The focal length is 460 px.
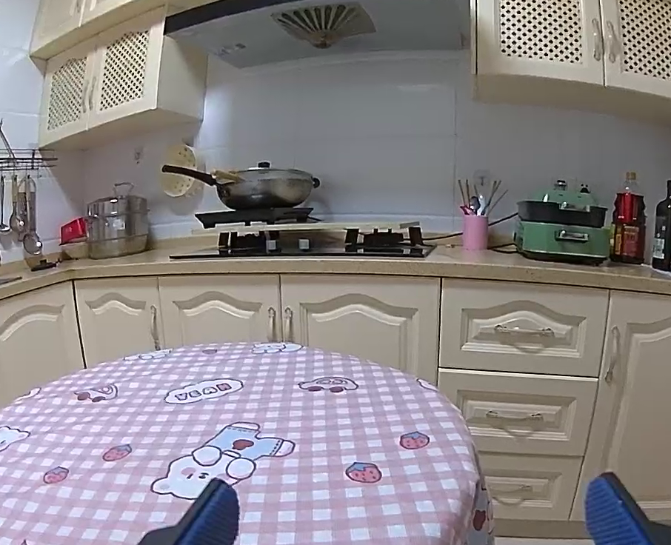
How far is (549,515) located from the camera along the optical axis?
1.023m

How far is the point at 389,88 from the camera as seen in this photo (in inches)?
61.61

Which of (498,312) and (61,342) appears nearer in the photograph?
(498,312)

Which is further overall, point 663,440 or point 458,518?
point 663,440

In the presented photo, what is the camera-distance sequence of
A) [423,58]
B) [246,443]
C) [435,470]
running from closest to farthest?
1. [435,470]
2. [246,443]
3. [423,58]

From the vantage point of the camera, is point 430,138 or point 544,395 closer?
point 544,395

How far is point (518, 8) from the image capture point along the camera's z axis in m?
1.120

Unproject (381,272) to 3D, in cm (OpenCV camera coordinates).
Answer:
(10.8, -0.1, 107.5)

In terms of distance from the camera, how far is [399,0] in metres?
1.136

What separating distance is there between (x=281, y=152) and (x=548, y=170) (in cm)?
96.9

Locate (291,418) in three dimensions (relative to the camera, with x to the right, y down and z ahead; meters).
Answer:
(-0.046, 0.141, 0.434)

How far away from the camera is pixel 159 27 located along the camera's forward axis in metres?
1.484

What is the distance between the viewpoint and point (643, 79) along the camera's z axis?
1.033 metres

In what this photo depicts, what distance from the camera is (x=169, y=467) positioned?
34.1 centimetres

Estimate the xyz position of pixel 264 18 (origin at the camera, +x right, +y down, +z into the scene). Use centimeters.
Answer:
(-25.0, -80.5, 126.9)

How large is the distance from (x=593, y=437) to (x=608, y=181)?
89.9cm

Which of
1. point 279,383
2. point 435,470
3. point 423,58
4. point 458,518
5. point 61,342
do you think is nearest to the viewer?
point 458,518

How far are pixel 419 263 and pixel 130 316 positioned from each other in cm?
89.6

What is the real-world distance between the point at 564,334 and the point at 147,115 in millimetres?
1601

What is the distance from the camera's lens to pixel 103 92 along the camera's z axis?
5.220 feet

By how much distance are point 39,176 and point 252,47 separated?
112.3cm

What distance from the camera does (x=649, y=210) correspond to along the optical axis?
124.2 centimetres

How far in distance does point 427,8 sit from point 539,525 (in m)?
1.526
